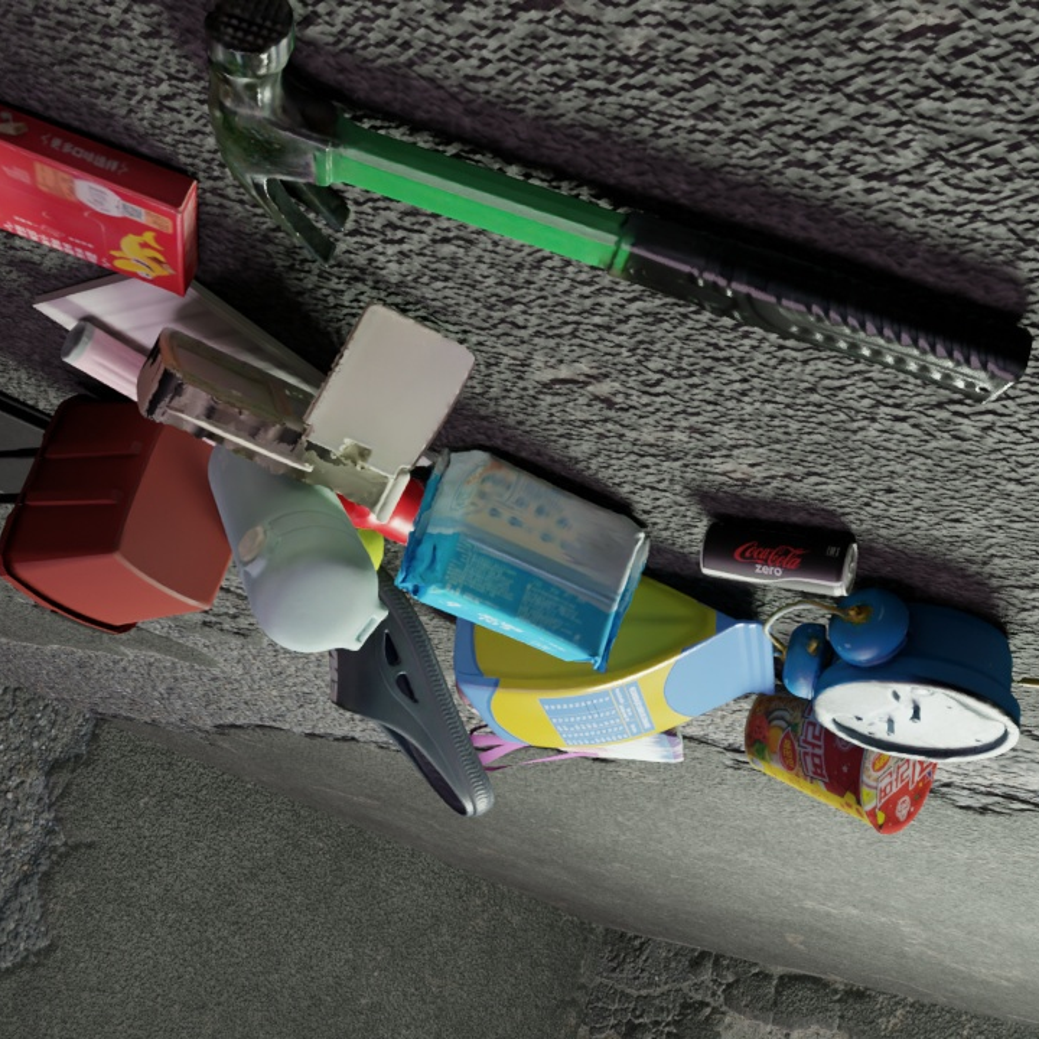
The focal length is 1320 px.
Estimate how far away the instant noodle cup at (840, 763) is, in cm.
96.4
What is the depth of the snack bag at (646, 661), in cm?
92.5
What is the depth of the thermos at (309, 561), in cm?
72.3
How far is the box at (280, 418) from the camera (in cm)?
66.6
